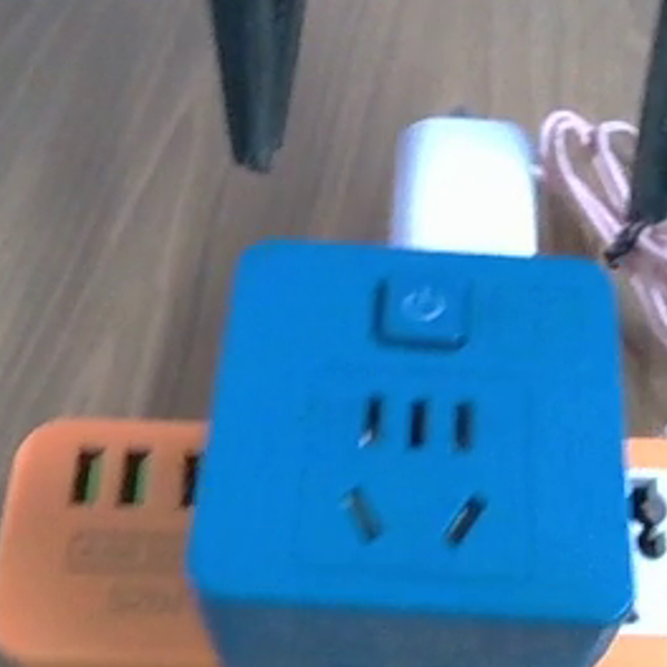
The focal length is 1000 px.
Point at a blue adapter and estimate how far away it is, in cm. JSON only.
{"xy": [413, 521], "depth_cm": 13.2}
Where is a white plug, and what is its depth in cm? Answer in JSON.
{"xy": [463, 188], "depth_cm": 18.0}
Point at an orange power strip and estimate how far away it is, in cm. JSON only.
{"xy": [87, 605], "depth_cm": 18.5}
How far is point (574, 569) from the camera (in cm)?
12.8
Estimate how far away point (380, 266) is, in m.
0.154
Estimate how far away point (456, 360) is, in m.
0.144
